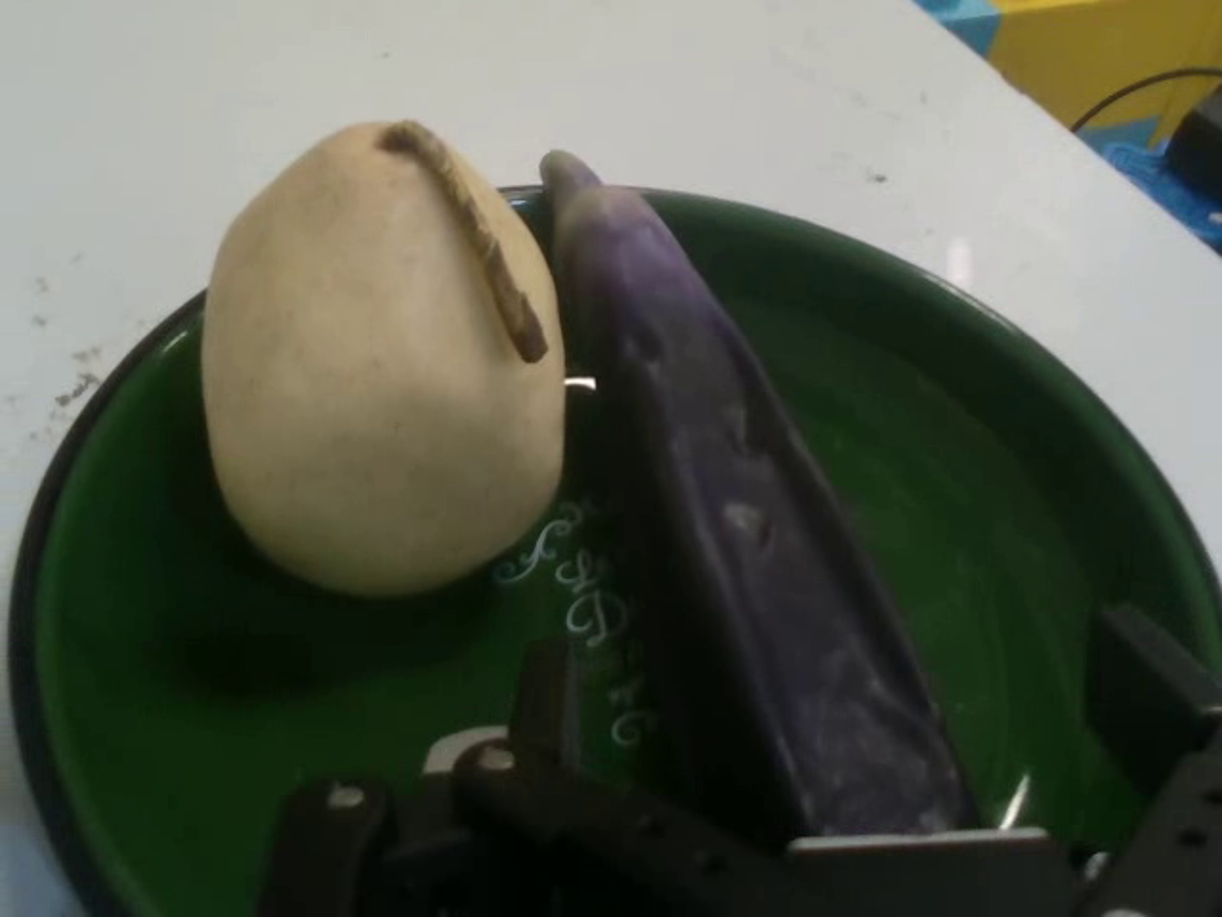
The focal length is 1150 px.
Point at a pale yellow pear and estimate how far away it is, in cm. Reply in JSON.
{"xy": [384, 363], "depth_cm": 18.6}
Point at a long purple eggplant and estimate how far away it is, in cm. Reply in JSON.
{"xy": [764, 535], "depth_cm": 21.2}
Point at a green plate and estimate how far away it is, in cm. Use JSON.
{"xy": [993, 440], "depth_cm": 26.8}
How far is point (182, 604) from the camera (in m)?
0.222
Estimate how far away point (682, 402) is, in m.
0.232
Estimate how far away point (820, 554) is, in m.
0.210
